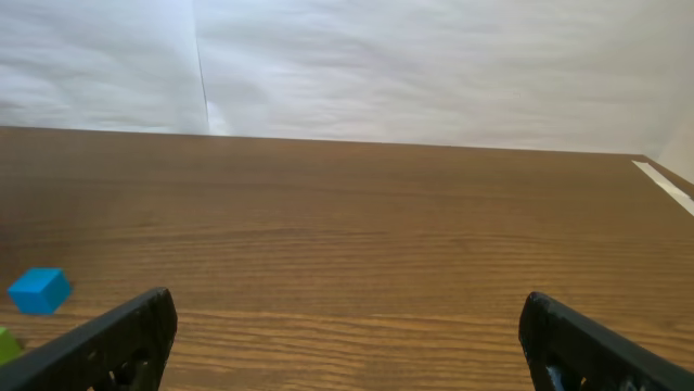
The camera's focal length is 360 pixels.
> Distance between end-effector fingertips and the blue cube?
32 centimetres
